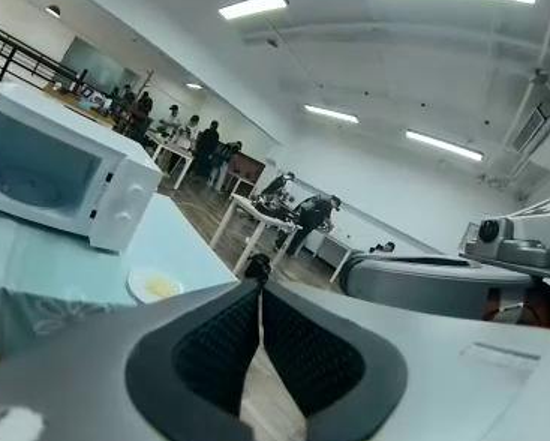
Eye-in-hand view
microwave visible = true
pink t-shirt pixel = no pink t-shirt in this image
distance camera to the spot at 210,77 = 3.66 m
